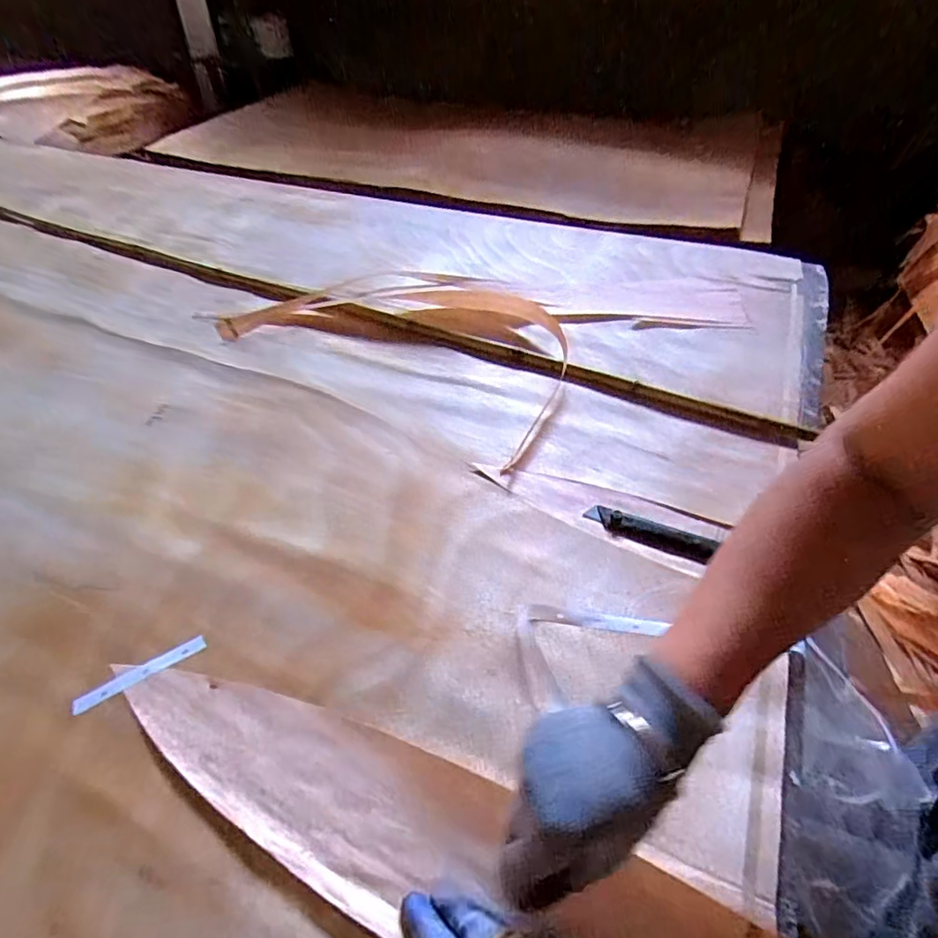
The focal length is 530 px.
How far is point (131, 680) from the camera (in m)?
0.444
